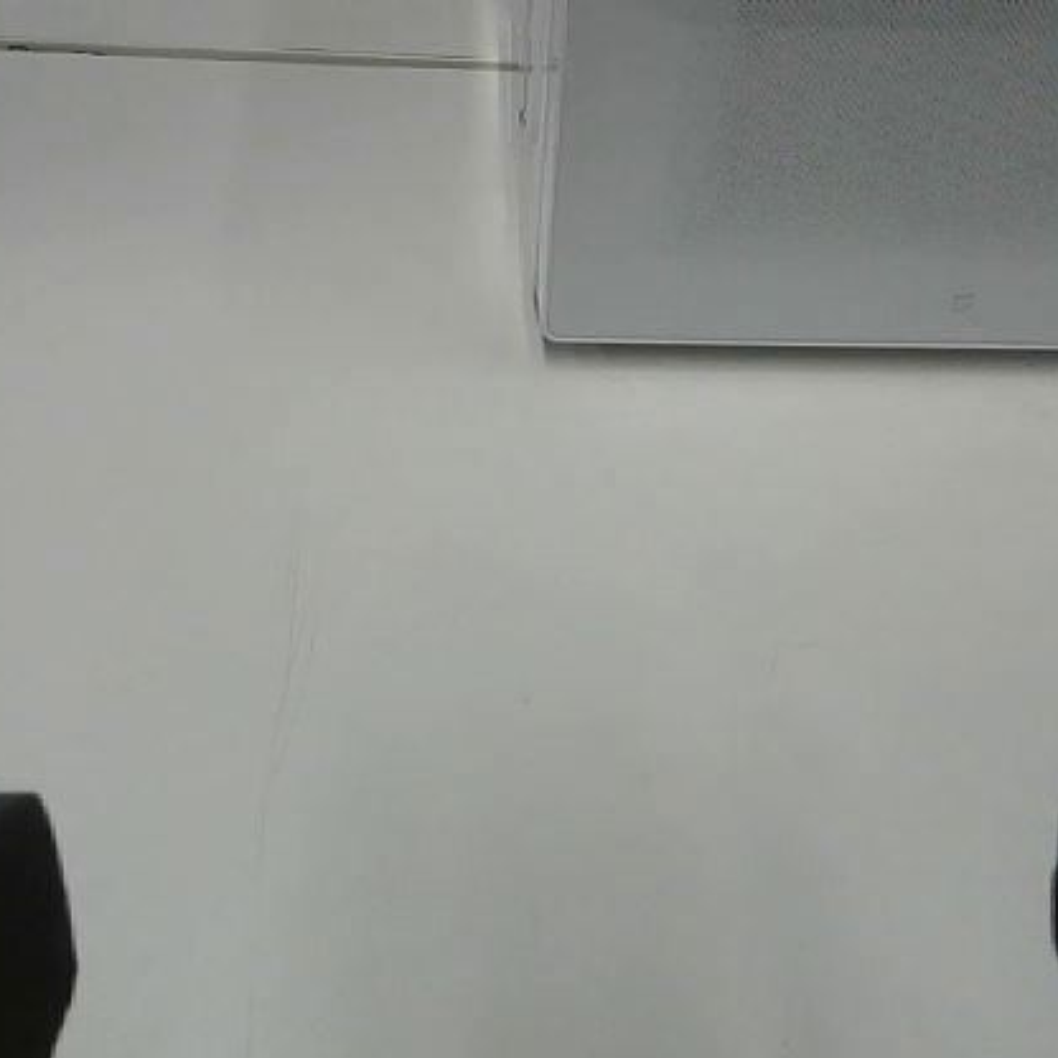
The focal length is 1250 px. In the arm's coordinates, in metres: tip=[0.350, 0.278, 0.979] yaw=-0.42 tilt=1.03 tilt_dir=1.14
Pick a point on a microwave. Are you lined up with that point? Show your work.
Microwave: at (957, 176)
Going straight down, the gripper lands: below the picture
Error right in the picture ≈ 0.158 m
Error up in the picture ≈ 0.364 m
Picture right, in the arm's axes = (cos(yaw), sin(yaw)) = (cos(-0.42), sin(-0.42)) = (0.913, -0.408)
Picture up, in the arm's axes = (-sin(yaw), cos(yaw)) = (0.408, 0.913)
Move = error right × picture right + error up × picture up = 0.158 × (0.913, -0.408) + 0.364 × (0.408, 0.913) = (0.293, 0.268) m
Goal = tip + move = (0.350, 0.278) + (0.293, 0.268) = (0.643, 0.546) m
Distance to move = √(0.293² + 0.268²) = 0.397 m
Lined up (within 0.02 m)? 0.397 ≥ 0.02, so no
